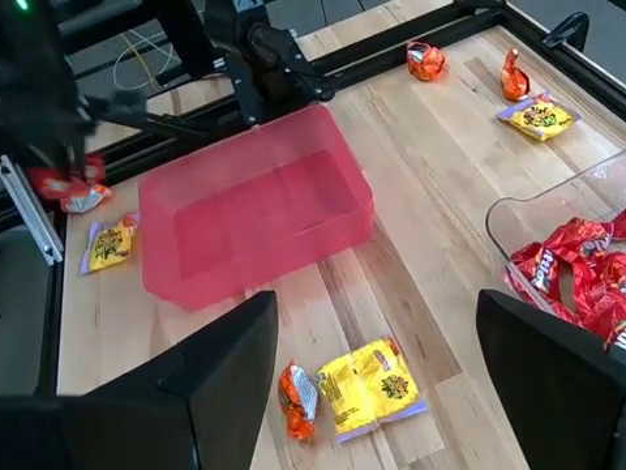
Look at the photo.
### A lid slides in horizontally and hides the yellow candy packet at [365, 380] only after hiding the orange candy packet at [513, 77]. From which side of the image does it enter: left or right?
Right

### In the camera image, which way should you not move to go from the yellow candy packet at [365, 380] toward the orange candy packet at [513, 77], right or left?
Left

### Scanning this photo from bottom to top, which do you reach first, the orange candy packet at [513, 77] or the yellow candy packet at [365, 380]?
The yellow candy packet

